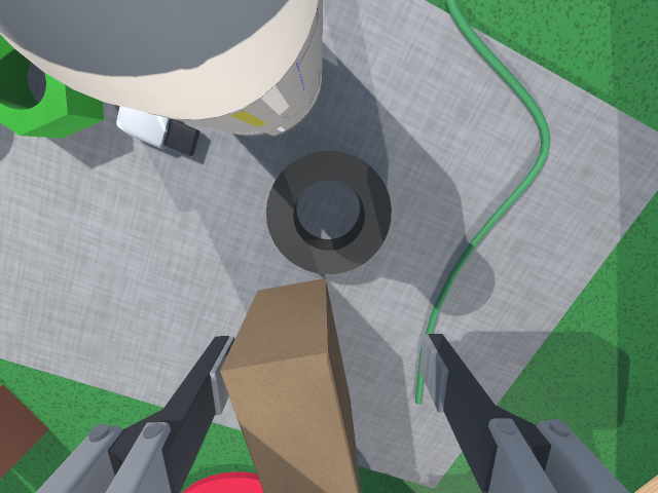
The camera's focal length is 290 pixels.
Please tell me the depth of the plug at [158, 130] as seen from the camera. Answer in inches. 5.1
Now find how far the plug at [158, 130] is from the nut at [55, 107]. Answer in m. 0.035
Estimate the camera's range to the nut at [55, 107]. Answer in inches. 4.5
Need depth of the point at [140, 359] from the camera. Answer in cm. 17.4
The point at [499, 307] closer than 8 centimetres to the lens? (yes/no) No.
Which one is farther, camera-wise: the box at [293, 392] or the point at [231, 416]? point at [231, 416]
